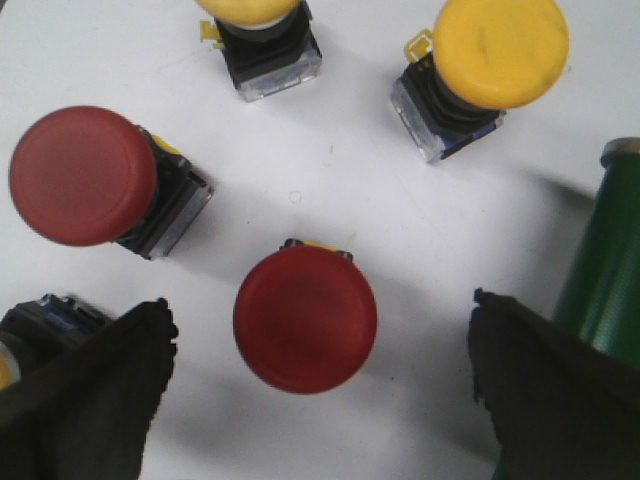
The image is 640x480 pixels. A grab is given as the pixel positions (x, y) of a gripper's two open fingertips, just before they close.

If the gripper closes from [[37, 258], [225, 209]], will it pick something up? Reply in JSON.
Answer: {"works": true}

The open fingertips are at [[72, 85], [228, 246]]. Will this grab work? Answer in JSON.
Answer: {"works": true}

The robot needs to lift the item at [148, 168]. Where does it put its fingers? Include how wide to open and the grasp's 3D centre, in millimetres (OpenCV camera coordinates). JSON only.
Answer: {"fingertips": [[82, 277], [159, 105]], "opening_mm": 61, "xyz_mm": [-65, -9, 161]}

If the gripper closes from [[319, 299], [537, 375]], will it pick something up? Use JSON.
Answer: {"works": false, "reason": "finger_hits_object"}

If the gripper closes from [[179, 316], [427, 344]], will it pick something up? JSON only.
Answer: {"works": true}

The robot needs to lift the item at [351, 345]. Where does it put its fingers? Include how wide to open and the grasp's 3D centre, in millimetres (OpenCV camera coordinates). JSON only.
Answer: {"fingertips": [[211, 296], [400, 321]], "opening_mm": 62, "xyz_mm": [-5, 29, 158]}

